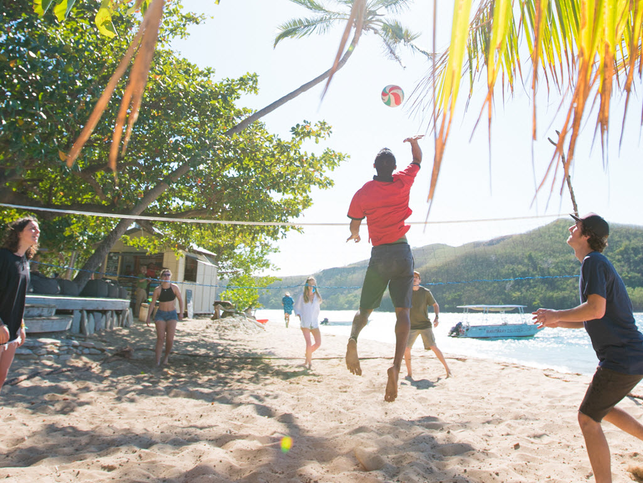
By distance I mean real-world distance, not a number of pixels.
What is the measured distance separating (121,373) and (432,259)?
8.81m

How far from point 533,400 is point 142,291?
12654mm

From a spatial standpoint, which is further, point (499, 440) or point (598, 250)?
point (499, 440)

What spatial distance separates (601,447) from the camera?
2293mm

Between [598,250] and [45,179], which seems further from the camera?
[45,179]

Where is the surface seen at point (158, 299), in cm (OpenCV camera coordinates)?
(-263, 93, 666)

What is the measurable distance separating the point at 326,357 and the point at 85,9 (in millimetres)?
8362

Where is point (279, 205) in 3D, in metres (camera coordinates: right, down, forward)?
(-1.06, -0.90, 10.53)

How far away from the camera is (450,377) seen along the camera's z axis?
681 cm

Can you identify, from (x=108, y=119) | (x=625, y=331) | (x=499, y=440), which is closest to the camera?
(x=625, y=331)

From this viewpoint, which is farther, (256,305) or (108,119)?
(256,305)

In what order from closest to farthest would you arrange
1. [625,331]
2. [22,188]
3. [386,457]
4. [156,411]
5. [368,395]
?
[625,331], [386,457], [156,411], [368,395], [22,188]

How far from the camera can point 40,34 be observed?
6.21 meters

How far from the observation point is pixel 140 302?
14.3 metres

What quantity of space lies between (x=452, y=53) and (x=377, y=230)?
2889mm

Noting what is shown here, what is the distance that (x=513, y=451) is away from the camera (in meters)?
3.27

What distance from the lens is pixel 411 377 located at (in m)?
6.71

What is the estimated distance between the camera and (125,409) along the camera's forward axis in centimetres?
434

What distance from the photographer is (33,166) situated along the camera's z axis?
8273mm

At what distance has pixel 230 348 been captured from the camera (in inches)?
410

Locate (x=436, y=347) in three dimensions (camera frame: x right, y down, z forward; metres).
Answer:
(1.85, 1.70, 6.64)

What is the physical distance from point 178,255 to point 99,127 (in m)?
6.97

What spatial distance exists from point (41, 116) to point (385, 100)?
5.08 m
